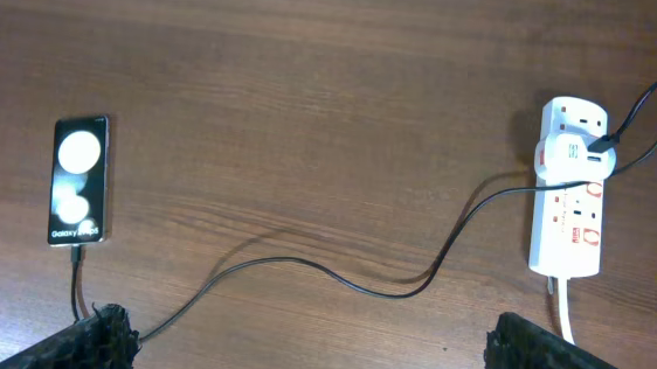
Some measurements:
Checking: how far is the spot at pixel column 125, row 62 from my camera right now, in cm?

51.2 cm

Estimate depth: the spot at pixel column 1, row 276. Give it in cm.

44.5 cm

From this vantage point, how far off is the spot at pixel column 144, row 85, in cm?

50.2 cm

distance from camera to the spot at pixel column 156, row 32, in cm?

52.2 cm

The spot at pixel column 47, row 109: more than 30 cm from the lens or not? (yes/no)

Yes

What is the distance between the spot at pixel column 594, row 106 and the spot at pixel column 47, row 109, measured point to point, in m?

0.694 m

